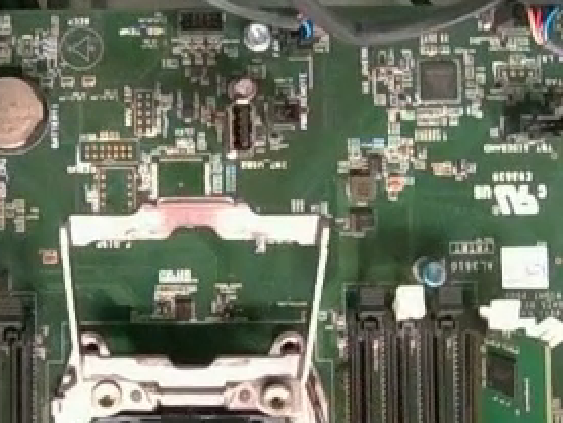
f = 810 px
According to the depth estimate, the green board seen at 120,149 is 9in from the camera.
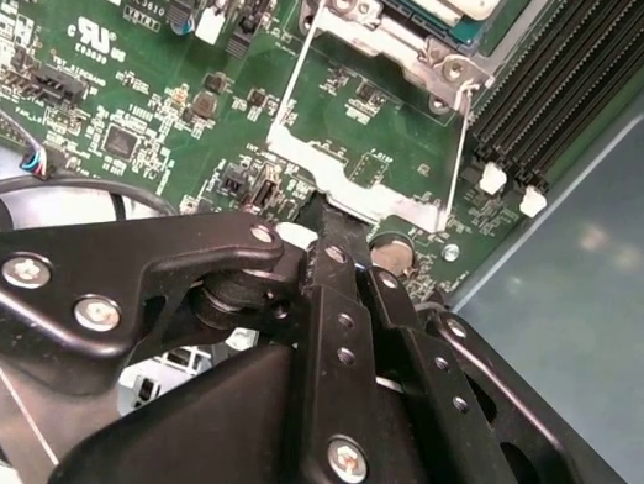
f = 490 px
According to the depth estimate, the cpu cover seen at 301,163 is 8in from the camera.
